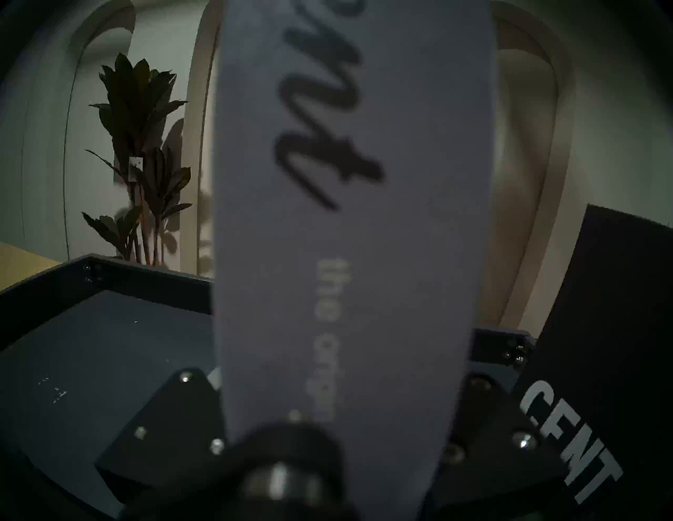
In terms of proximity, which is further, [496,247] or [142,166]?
[496,247]

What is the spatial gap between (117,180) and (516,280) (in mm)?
2552

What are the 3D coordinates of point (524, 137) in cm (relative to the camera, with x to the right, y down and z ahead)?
(111.4, -72.4, 131.0)

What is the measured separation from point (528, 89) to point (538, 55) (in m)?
0.264

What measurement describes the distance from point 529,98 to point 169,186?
2101 mm

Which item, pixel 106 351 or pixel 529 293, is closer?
pixel 106 351

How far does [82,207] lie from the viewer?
62.88 inches

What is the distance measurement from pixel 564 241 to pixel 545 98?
2.824 feet

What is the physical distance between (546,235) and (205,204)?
2036 mm

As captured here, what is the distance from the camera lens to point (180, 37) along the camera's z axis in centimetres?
109.9

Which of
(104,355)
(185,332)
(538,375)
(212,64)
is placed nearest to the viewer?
(538,375)

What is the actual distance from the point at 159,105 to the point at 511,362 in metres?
1.734

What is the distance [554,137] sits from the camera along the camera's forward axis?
49.33 inches

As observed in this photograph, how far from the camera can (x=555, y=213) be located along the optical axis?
123.5 centimetres

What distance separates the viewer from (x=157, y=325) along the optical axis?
0.310m

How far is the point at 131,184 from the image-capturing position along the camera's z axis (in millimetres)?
1218

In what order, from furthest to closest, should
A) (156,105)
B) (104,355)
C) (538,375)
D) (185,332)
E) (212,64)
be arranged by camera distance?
(212,64)
(156,105)
(185,332)
(104,355)
(538,375)

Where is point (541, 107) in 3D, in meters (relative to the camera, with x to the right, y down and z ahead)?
(1.231, -0.914, 1.245)

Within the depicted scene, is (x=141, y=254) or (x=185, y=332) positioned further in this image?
(x=141, y=254)

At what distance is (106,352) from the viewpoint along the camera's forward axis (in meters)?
0.245

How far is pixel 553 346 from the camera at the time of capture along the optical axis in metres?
0.117

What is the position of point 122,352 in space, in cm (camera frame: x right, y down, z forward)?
(-23.6, 10.2, 25.2)

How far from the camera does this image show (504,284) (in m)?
1.557
